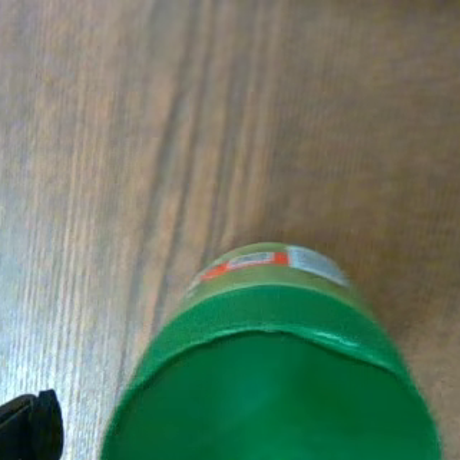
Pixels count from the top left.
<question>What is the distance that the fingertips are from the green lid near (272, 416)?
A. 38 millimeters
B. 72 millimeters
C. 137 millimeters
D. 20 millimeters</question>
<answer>D</answer>
